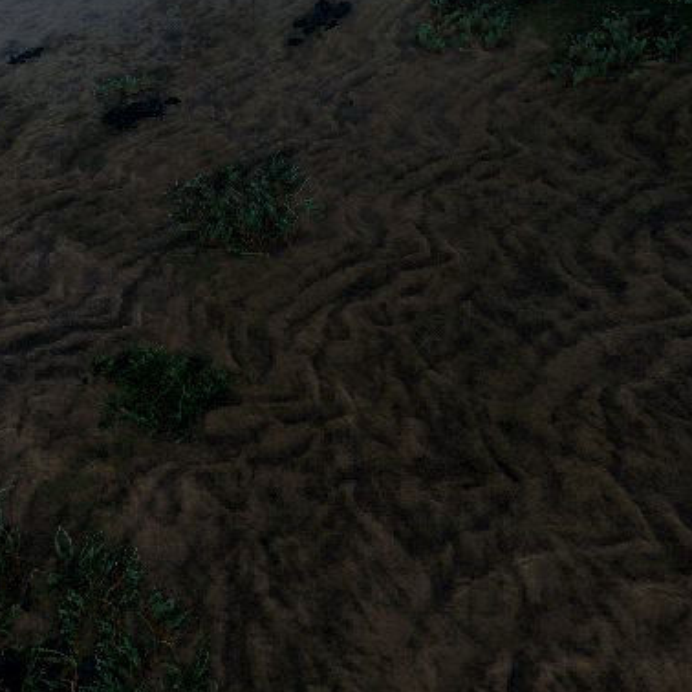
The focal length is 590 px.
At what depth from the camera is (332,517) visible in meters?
2.34

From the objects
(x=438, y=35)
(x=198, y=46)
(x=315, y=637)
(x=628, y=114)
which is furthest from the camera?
(x=198, y=46)

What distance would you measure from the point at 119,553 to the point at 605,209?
138 inches

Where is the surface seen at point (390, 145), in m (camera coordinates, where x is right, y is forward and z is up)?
(0.35, 4.86, 1.68)

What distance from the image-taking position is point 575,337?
3219 millimetres

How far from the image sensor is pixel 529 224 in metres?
3.93

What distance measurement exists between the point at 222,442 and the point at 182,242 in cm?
196

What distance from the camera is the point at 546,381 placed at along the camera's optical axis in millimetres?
3000

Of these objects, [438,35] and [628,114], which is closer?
[628,114]

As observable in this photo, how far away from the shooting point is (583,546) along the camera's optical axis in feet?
7.76

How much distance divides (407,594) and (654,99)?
13.9 ft

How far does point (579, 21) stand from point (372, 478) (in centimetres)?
500

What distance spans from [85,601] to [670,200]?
13.0ft

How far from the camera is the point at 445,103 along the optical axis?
516 centimetres

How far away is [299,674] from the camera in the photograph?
6.02ft

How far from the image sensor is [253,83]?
608 centimetres

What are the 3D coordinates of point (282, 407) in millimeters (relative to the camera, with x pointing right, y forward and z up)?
(-316, 2816, -285)

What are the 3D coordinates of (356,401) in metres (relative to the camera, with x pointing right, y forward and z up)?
(0.03, 2.88, -0.26)

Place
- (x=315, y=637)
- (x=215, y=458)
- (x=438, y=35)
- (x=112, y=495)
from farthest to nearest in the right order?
(x=438, y=35) → (x=215, y=458) → (x=112, y=495) → (x=315, y=637)

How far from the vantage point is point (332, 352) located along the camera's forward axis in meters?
3.15

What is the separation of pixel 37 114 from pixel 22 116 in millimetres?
191

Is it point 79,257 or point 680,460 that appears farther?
point 79,257

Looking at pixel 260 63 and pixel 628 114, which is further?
pixel 260 63
